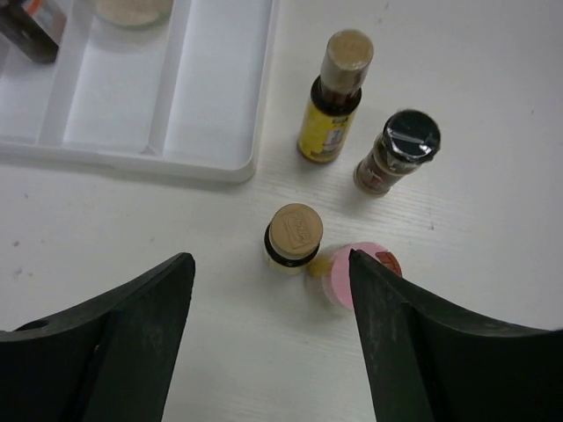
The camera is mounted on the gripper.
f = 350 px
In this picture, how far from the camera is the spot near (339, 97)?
23.0 cm

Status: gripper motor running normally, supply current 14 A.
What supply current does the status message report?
14 A

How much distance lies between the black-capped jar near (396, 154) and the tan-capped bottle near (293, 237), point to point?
11.0 cm

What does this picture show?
Several small bottles and jars stand on a pale tabletop beside a white divided tray, with two black gripper fingers reaching in from the bottom.

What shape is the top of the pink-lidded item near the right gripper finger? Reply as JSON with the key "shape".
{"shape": "round"}

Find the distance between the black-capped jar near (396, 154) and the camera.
23.9 cm

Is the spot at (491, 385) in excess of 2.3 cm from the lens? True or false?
true

